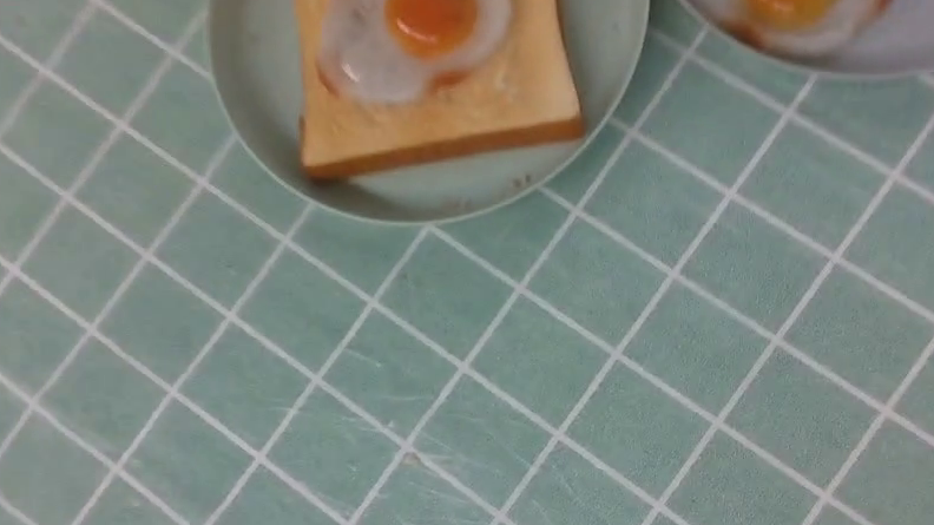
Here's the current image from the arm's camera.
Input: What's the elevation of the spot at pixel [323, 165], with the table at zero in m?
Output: 0.020
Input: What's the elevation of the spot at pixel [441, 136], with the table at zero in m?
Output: 0.022
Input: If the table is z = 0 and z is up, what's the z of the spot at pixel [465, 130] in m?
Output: 0.023
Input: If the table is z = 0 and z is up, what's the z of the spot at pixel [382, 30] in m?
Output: 0.026
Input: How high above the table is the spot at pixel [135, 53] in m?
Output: 0.000
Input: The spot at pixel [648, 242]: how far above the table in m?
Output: 0.000
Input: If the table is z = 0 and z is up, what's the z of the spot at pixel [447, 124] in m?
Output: 0.023
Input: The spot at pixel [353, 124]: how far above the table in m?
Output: 0.022
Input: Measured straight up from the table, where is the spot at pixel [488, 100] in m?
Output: 0.023
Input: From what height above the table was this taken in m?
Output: 0.422
